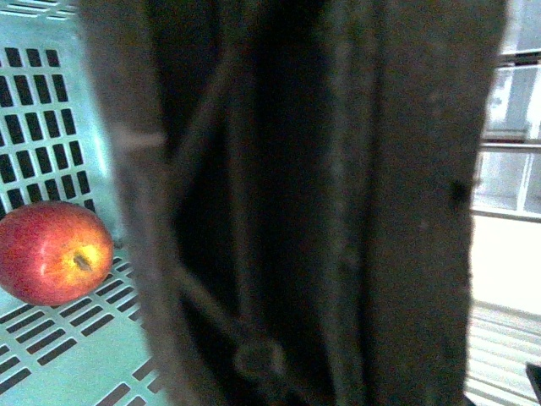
is the camera less than 50 cm away from the point at (21, 216) -> Yes
Give me the range from the camera to the apple at (51, 251). I need it in cm. Reply in plain English. -> Estimated at 22.5 cm.
What's the distance between the point at (77, 332) and the apple at (51, 251) (cm)? Reply in plain English. -> Just about 5.9 cm.
